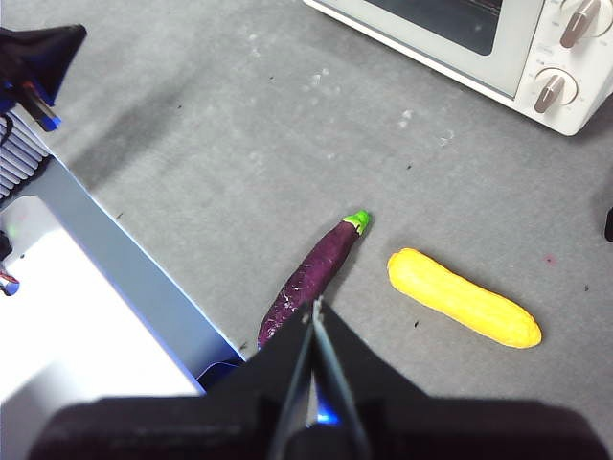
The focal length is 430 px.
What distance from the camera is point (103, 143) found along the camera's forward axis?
1.782ft

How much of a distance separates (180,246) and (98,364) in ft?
0.453

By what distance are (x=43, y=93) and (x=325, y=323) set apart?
472 mm

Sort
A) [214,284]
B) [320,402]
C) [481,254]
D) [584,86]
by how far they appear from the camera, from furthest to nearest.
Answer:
[214,284], [481,254], [584,86], [320,402]

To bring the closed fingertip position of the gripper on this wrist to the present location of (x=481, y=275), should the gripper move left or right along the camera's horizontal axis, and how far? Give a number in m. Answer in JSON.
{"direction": "right", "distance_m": 0.152}

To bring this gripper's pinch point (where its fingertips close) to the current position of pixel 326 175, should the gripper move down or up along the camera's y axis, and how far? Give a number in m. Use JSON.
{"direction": "up", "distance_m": 0.083}

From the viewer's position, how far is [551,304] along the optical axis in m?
0.373

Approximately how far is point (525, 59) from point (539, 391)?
0.279 meters

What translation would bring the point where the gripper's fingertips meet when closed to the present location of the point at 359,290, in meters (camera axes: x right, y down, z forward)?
(0.043, 0.033, 0.274)

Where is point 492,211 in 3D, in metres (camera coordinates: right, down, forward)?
(0.172, -0.017, 0.416)

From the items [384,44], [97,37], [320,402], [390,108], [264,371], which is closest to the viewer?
[264,371]

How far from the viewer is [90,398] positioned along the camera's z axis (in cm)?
41.3

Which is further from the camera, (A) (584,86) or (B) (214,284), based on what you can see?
(B) (214,284)

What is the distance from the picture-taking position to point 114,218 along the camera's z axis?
1.613 feet

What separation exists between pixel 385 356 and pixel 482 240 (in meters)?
0.142

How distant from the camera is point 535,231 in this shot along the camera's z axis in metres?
0.401

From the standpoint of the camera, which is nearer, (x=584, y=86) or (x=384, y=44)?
(x=584, y=86)

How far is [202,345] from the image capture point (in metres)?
1.142

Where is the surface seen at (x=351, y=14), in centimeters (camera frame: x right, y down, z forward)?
(4.4, -24.7, 50.1)

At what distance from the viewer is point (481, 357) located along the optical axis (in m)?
0.365

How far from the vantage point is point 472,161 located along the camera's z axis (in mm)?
442

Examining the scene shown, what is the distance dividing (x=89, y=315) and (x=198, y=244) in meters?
0.131

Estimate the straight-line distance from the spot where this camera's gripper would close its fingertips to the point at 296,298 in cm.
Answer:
24.8

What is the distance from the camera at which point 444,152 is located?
452mm

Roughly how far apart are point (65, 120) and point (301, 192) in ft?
1.142

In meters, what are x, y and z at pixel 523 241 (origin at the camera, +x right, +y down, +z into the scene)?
(0.192, 0.011, 0.399)

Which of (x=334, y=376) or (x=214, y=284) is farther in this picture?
(x=214, y=284)
